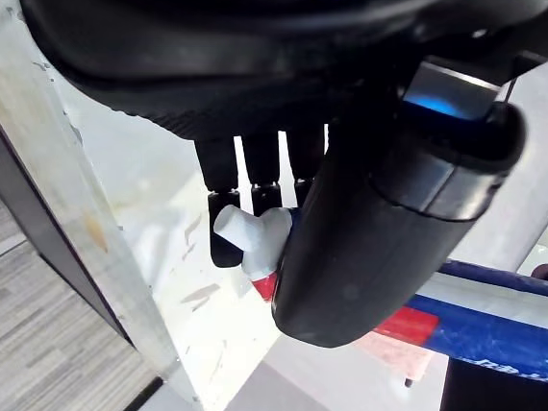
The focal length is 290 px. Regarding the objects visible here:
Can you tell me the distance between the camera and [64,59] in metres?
0.054

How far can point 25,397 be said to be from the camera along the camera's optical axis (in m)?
0.890

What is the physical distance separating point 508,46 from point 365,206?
3.2 cm

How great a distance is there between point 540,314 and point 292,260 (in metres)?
0.070

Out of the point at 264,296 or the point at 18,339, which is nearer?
the point at 264,296

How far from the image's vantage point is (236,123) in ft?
0.275

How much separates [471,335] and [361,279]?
45mm

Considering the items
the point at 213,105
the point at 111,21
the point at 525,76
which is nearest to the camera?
the point at 111,21

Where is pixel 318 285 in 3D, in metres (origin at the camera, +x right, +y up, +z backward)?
(0.011, -0.019, -0.068)

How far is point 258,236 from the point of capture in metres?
0.092

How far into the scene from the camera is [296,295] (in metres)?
0.075

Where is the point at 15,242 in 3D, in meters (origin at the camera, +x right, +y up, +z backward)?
(-0.691, -0.100, -0.819)

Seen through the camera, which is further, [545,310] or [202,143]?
[202,143]

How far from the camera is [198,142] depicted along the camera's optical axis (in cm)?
11.7

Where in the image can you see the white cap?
(253, 239)

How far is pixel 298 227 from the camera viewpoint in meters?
0.072

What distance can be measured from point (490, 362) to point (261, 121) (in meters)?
0.094

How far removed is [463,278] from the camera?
0.084m
